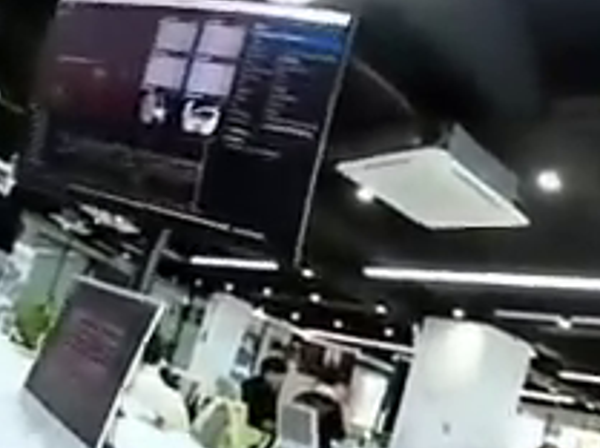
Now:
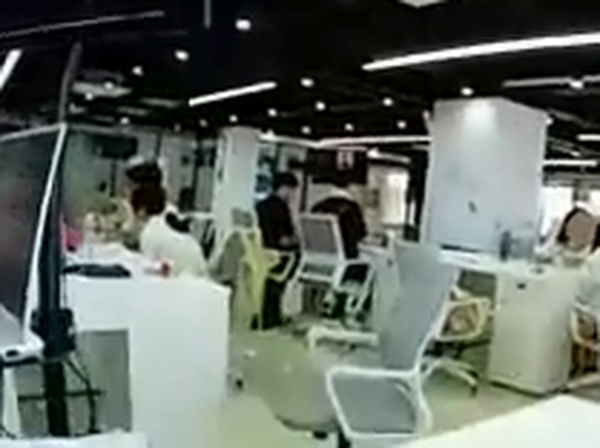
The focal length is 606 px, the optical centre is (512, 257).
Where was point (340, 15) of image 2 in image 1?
[354, 221]
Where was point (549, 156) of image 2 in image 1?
[527, 388]
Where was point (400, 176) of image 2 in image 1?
[377, 381]
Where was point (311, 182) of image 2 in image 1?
[296, 371]
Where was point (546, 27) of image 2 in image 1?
[545, 266]
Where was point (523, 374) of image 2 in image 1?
out of view
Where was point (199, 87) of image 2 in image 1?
[209, 253]
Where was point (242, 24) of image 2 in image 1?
hidden
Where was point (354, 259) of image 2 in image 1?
out of view
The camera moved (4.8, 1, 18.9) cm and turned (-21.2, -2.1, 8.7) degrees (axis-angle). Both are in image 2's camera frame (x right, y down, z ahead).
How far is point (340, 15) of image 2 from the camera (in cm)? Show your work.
In image 1: (354, 221)
Lens distortion: too large to triangulate
Depth ≈ 449.6 cm
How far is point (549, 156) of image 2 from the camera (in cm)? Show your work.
In image 1: (527, 388)
Lens distortion: small
Without the rotation = (527, 388) rotated by (21.2, 2.1, -8.7) degrees = (552, 156)
Parallax in x = 552 - 549 = 3 px, too small to triangulate
Depth ≈ 502.3 cm
